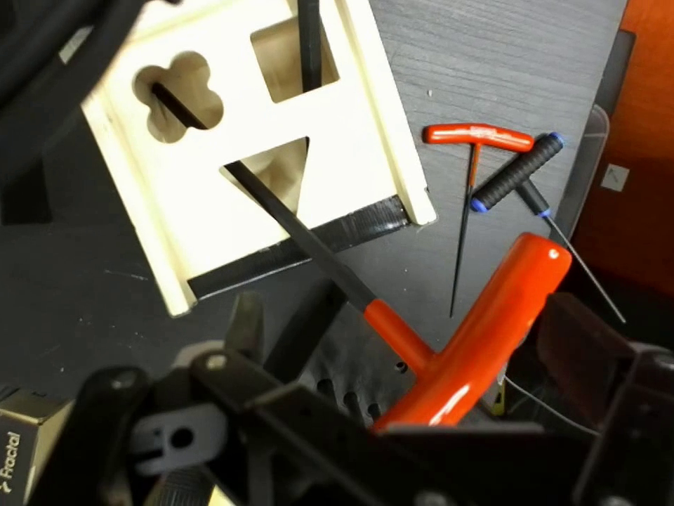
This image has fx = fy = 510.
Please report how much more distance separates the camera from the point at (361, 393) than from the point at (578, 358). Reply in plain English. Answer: Close to 23.2 cm.
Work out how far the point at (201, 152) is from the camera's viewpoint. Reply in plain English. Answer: About 24.4 cm from the camera.
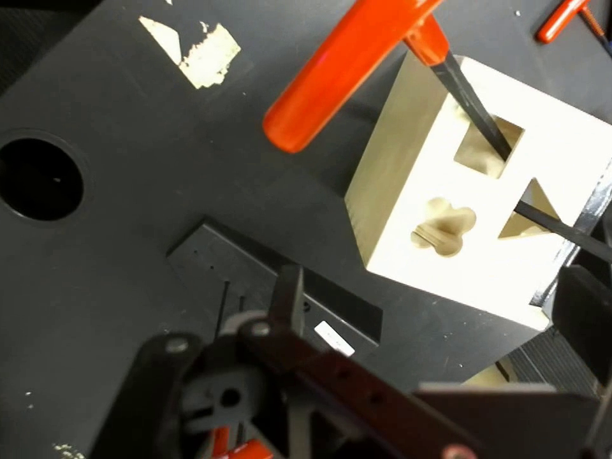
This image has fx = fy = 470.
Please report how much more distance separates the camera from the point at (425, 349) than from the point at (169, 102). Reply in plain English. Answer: Close to 10.7 cm.
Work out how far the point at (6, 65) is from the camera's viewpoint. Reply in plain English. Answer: About 105.4 cm from the camera.
